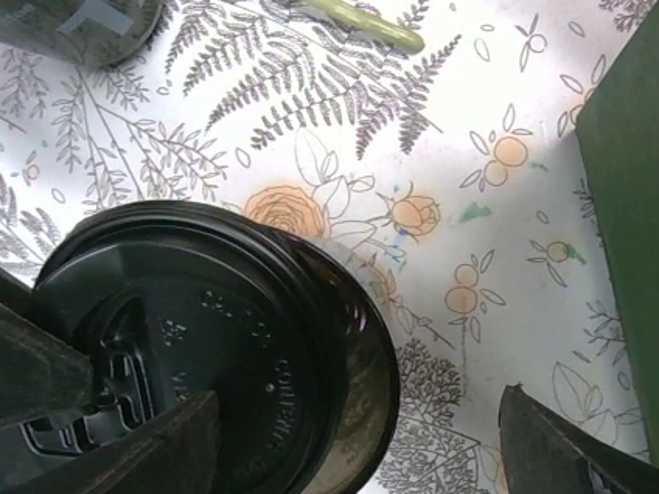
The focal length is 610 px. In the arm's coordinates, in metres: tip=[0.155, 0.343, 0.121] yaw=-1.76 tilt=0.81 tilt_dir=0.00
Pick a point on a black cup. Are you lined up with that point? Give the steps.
Black cup: pixel (182, 297)
Going straight down, the gripper lands at: (365, 400)
Gap right in the picture ≈ -0.041 m
Gap up in the picture ≈ 0.027 m
Picture right, in the arm's axes = (cos(yaw), sin(yaw)) = (cos(-1.76), sin(-1.76)) = (-0.188, -0.982)
Picture up, in the arm's axes = (-sin(yaw), cos(yaw)) = (0.982, -0.188)
Move = gap right * picture right + gap up * picture up = -0.041 * (-0.188, -0.982) + 0.027 * (0.982, -0.188) = (0.034, 0.035) m
New position = tip + move = (0.155, 0.343) + (0.034, 0.035) = (0.189, 0.378) m
Length of the move = sqrt(0.034^2 + 0.035^2) = 0.049 m
Lined up (within 0.02 m)? 0.049 >= 0.02, so no
